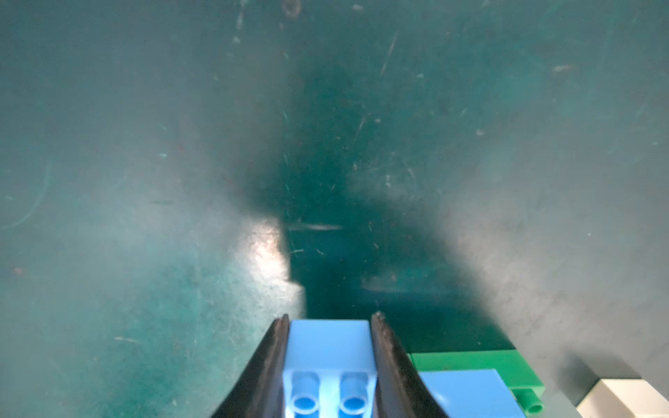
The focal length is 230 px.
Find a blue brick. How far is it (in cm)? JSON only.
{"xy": [331, 366], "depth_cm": 7.5}
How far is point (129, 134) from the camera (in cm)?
8.0
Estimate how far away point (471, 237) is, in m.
0.104
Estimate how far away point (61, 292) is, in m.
0.105
